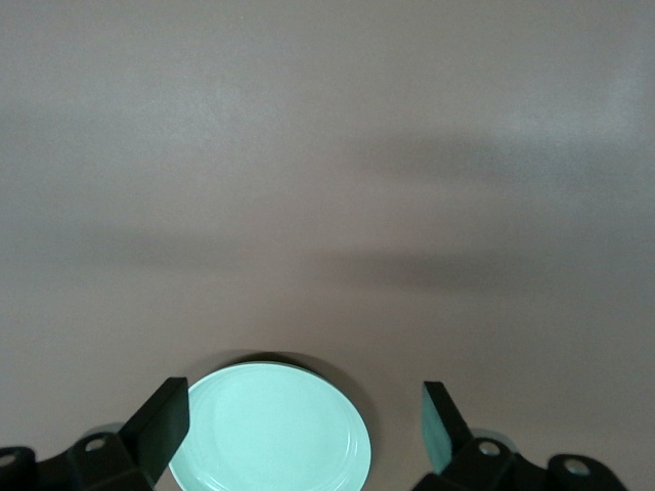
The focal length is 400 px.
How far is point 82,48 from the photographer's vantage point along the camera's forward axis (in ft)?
1.021

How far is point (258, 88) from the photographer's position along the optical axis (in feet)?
1.037

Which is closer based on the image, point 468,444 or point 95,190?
point 468,444

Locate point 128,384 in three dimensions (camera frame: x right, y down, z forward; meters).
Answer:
(-0.203, 0.135, 0.395)

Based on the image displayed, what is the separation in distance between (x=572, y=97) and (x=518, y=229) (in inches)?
4.39

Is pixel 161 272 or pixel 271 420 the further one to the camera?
pixel 271 420

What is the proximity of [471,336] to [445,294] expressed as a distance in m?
0.050

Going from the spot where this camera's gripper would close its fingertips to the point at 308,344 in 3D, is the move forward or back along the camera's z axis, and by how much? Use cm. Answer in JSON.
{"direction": "forward", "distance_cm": 21.3}

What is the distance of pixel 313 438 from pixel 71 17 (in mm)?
427

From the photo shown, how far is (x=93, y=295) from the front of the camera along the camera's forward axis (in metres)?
0.369

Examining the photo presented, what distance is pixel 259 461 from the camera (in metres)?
0.414

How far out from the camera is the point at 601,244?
1.126 feet

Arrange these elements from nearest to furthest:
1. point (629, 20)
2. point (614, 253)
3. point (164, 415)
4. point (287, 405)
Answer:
point (164, 415)
point (629, 20)
point (614, 253)
point (287, 405)

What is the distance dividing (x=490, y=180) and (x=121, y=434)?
1.023 feet

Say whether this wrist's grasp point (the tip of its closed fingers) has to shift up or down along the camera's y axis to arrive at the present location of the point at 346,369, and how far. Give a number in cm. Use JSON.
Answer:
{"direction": "down", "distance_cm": 5.4}

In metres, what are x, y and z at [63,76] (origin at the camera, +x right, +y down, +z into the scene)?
(-0.215, -0.140, 0.317)

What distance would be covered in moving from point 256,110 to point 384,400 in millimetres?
294

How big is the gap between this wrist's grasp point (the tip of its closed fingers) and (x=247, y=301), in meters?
0.214

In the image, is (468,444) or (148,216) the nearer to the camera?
(468,444)

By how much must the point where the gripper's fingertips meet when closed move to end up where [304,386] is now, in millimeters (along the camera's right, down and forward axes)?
(-15, 71, 222)

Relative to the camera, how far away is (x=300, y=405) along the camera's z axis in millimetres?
393

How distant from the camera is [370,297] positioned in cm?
36.2

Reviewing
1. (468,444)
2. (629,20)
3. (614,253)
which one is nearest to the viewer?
(468,444)

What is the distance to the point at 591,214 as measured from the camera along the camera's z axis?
33.6cm

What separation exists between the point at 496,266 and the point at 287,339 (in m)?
0.203

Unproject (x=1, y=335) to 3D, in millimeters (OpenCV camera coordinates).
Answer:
(-320, 83, 383)

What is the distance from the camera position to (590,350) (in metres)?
0.371
